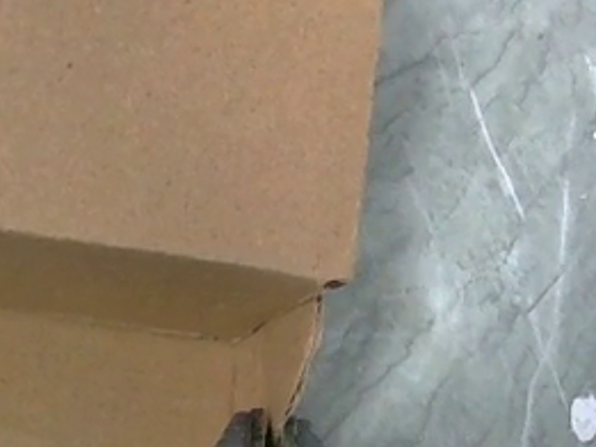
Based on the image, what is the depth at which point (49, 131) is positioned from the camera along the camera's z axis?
0.131m

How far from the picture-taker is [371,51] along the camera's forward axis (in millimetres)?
139

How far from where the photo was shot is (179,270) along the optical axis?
5.54 inches

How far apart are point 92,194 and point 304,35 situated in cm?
4.0

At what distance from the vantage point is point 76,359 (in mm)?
175

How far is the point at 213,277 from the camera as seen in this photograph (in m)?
0.142

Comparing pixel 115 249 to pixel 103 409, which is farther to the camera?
pixel 103 409

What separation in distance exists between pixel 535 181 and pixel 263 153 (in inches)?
3.82

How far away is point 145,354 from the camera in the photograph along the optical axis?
0.178 metres

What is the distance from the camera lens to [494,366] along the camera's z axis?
201 mm

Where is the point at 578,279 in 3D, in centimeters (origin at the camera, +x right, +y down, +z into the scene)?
(6.6, 1.3, 21.0)

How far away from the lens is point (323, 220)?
5.33 inches

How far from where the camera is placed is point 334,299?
19.4 cm

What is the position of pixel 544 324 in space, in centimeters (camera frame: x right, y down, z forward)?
(5.7, 2.4, 20.6)

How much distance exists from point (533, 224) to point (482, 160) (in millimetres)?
19

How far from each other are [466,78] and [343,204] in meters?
0.087

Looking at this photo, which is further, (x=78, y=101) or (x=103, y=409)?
(x=103, y=409)

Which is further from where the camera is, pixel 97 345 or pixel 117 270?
pixel 97 345

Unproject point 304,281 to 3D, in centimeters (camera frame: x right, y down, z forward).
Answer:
(0.1, 0.9, 13.7)

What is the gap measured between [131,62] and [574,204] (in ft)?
0.397

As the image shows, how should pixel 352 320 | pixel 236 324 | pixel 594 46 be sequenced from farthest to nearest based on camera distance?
pixel 594 46 → pixel 352 320 → pixel 236 324

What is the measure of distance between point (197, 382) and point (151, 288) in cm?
3.3

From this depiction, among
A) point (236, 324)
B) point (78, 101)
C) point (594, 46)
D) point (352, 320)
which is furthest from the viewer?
point (594, 46)
